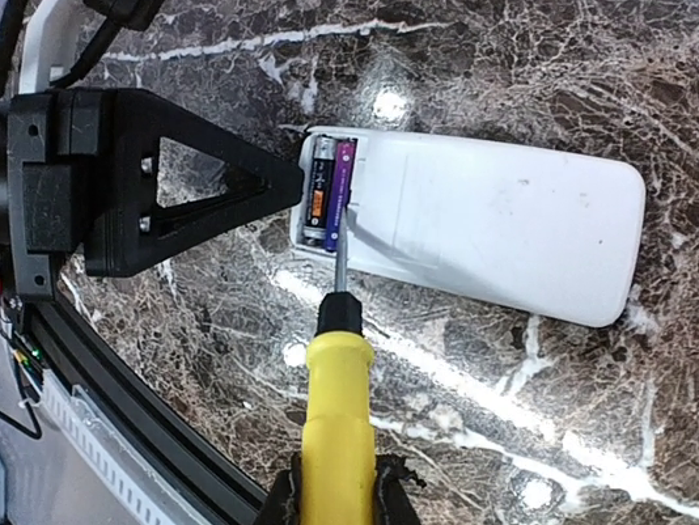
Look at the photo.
distant one of the surface at (x=558, y=127), the surface at (x=140, y=432):
The surface at (x=140, y=432).
dist the surface at (x=558, y=127) to the surface at (x=140, y=432):
30.0cm.
the surface at (x=394, y=359) depth (from camera):
18.1cm.
measured depth of the surface at (x=45, y=414):
34.0cm.
depth of the surface at (x=627, y=108):
13.3cm.
